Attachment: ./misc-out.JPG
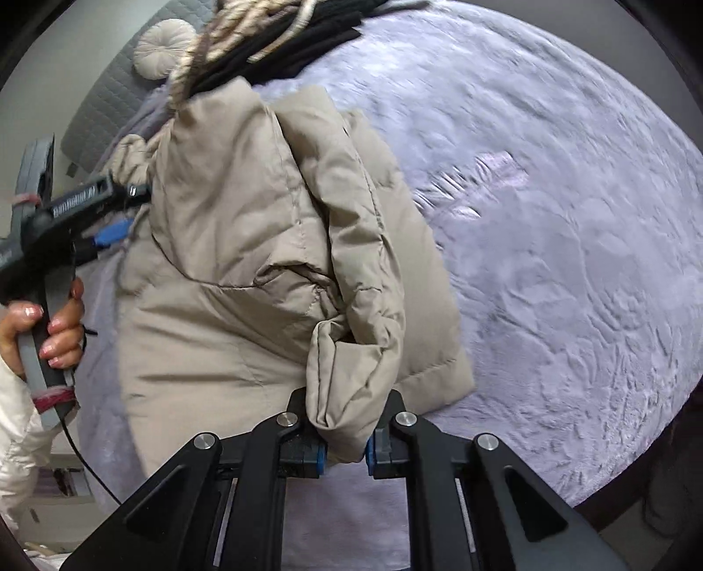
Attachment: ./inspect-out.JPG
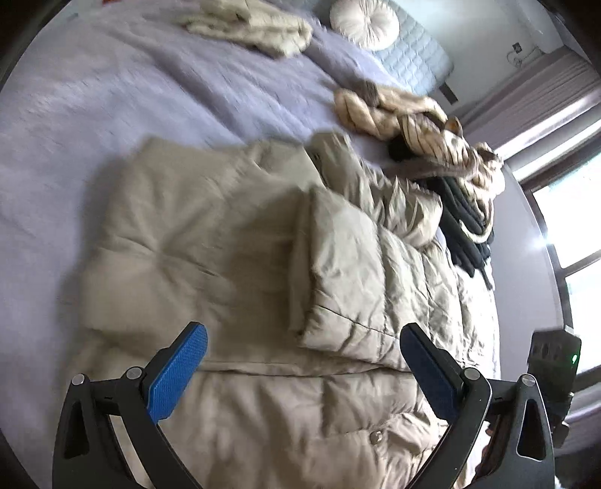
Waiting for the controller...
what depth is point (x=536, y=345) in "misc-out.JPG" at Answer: 6.1 in.
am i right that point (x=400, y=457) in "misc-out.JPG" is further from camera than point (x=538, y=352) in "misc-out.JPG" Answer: No.
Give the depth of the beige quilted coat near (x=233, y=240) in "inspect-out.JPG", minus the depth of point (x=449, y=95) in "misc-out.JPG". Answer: -2.7 in.
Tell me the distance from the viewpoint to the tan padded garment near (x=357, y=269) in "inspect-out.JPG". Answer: 6.9 in.
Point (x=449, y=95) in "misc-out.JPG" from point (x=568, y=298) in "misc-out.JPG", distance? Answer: 10.3 in.
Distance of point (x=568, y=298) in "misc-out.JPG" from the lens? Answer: 5.9 in.
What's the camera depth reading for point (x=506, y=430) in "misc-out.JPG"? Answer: 5.8 in.
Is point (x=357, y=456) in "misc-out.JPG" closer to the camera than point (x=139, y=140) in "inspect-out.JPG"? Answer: Yes.
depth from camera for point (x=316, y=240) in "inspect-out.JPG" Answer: 6.5 in.
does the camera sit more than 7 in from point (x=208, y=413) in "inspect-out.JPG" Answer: No.
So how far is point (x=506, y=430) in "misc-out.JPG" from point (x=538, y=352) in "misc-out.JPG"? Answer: 2.4 in.
